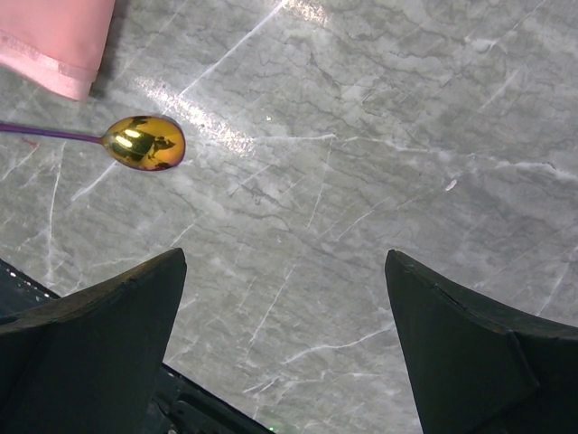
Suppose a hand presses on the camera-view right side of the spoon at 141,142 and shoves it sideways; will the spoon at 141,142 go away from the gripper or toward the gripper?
away from the gripper

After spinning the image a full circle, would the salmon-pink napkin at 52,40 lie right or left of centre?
left

